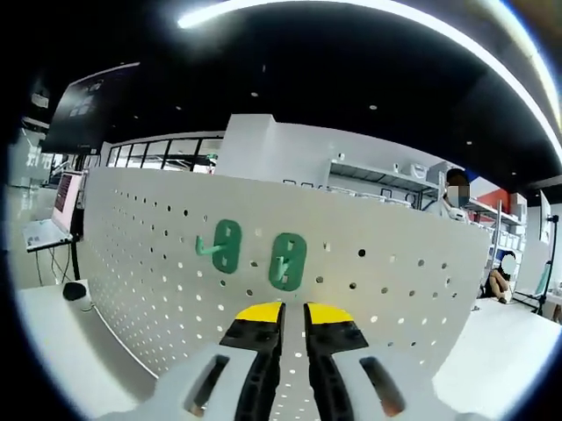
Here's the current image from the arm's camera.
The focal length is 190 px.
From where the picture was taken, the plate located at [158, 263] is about 16.2 cm away.
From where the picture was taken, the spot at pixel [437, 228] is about 11.3 cm away.
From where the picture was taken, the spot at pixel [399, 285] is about 11.8 cm away.
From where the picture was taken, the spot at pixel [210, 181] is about 15.0 cm away.
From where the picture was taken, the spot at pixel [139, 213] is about 17.2 cm away.
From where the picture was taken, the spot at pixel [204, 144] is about 358.3 cm away.
